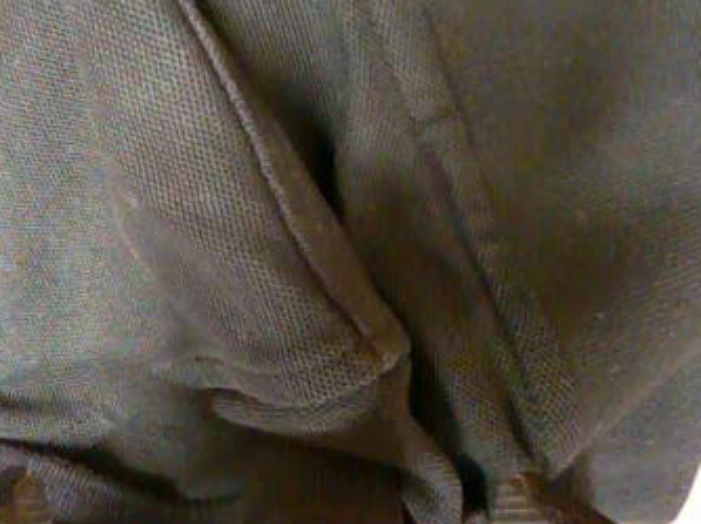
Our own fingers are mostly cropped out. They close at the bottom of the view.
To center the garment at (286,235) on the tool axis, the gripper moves 3 mm to the right and 28 mm up.
